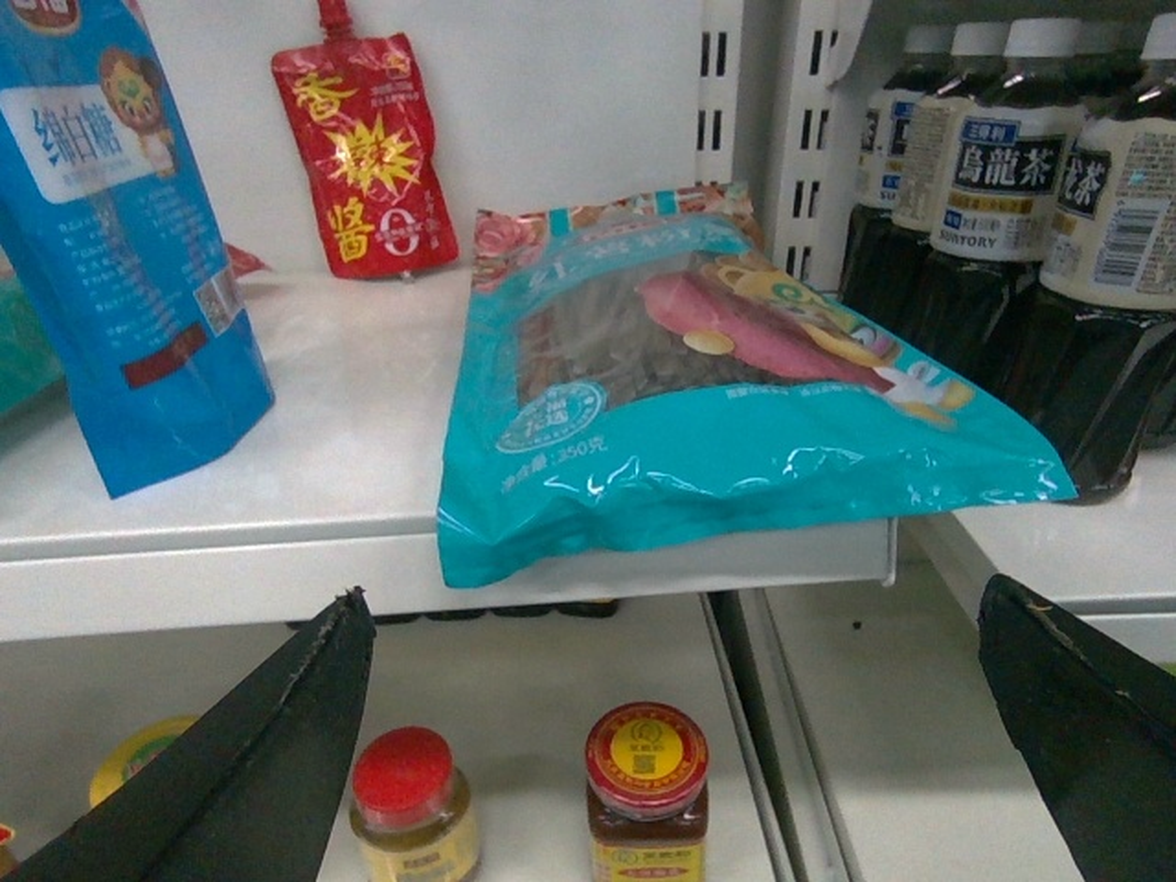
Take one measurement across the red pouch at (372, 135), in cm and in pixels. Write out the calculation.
True size ≈ 9.0 cm
Edges: (302, 156), (431, 118)
Size in the image = √((431 - 302)² + (156 - 118)²) = 134 px
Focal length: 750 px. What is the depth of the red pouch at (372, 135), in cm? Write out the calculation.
Depth = focal length × true size / size in the image = 750 × 9.0 / 134 = 50.4 cm
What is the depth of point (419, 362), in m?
0.397
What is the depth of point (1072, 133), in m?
0.351
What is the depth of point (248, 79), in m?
0.482
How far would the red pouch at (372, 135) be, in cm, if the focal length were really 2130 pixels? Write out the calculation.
Depth = focal length × true size / size in the image = 2130 × 9.0 / 134 = 143.1 cm
